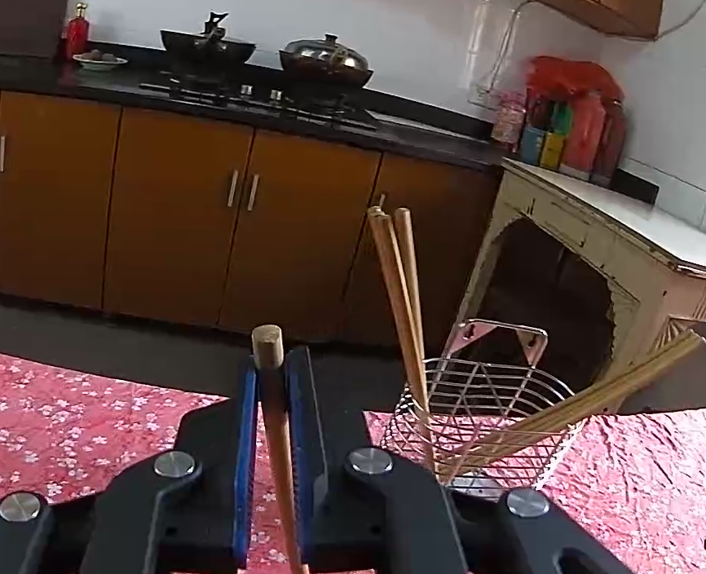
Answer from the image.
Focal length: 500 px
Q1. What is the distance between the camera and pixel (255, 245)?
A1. 1.471 m

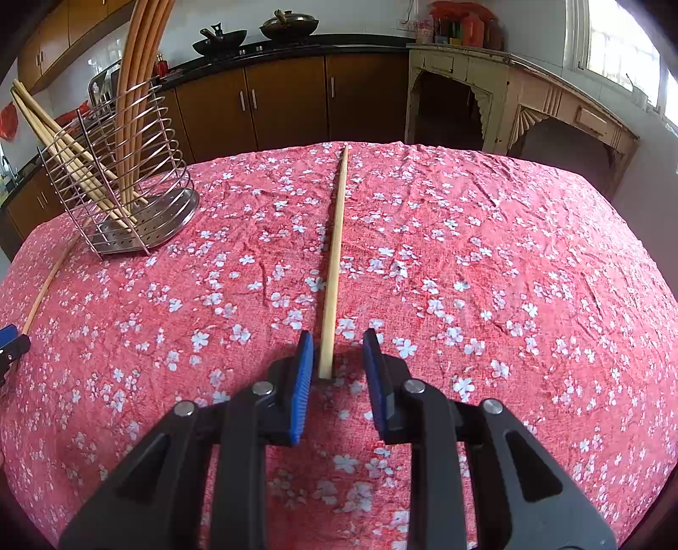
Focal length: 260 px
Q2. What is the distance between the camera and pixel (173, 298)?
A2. 0.149 m

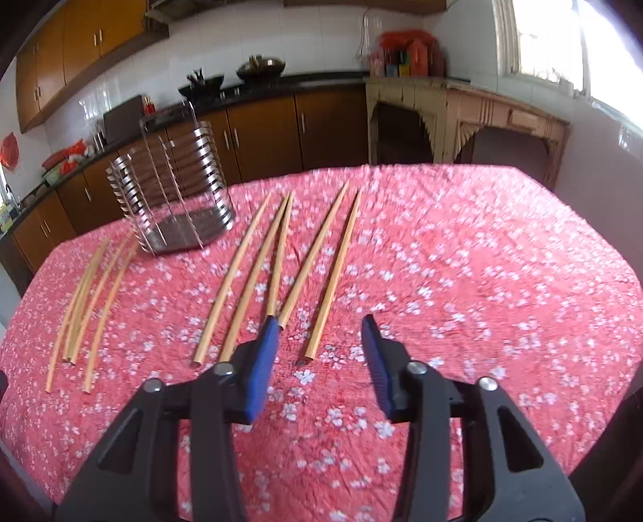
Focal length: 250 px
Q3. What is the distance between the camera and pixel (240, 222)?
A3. 0.314 m

